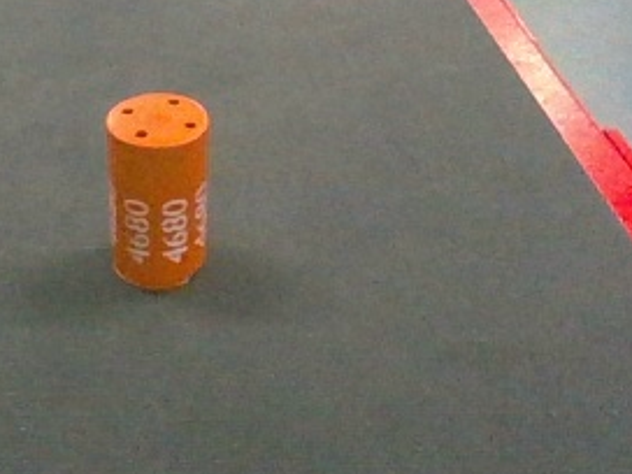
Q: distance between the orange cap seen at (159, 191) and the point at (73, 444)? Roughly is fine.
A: approximately 4 inches
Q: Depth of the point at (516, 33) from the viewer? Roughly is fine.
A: approximately 28 inches
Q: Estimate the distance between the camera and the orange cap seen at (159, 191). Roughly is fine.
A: approximately 15 inches
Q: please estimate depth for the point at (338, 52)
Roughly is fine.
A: approximately 26 inches
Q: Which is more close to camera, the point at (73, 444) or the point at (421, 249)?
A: the point at (73, 444)
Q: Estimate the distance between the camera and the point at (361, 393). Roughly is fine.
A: approximately 15 inches
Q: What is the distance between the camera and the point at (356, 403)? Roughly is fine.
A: approximately 15 inches
